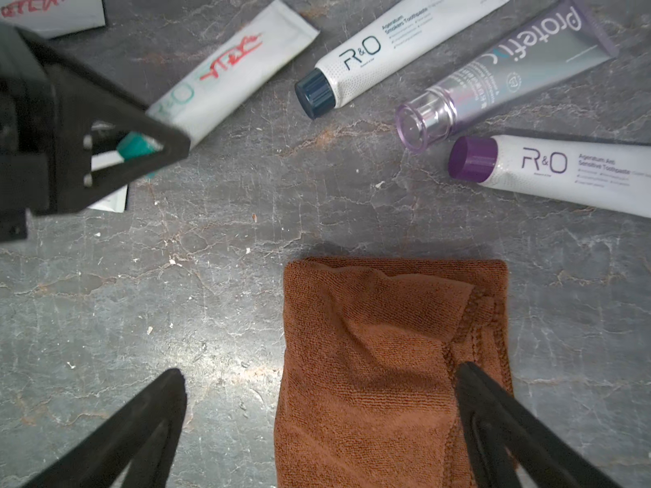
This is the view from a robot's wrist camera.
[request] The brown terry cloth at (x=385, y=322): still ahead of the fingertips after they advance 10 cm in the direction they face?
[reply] No.
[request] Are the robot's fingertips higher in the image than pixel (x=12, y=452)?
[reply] Yes.
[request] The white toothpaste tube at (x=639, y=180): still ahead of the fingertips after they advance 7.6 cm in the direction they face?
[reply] Yes.
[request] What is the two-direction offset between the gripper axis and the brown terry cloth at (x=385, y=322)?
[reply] 4 cm right, then 3 cm down.
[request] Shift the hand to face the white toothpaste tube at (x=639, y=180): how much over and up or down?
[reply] 21 cm right, then 4 cm up.
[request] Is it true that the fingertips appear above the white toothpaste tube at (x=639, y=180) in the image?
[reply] No.
